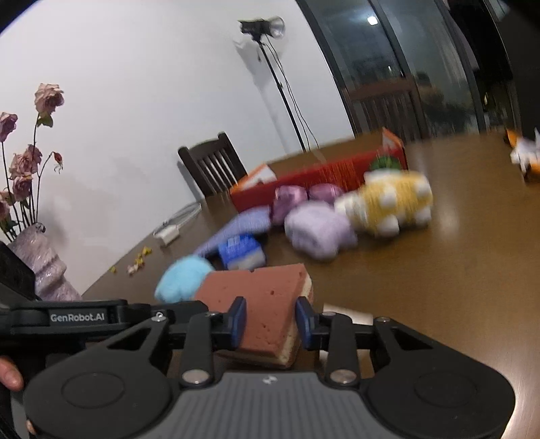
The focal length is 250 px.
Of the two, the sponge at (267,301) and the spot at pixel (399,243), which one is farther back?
the spot at pixel (399,243)

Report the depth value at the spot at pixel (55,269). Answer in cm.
42.3cm

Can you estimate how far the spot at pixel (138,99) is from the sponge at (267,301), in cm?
106.3cm

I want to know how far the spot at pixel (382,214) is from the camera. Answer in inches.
9.6in

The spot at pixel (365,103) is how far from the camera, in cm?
108.4cm

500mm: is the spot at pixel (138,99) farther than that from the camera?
yes

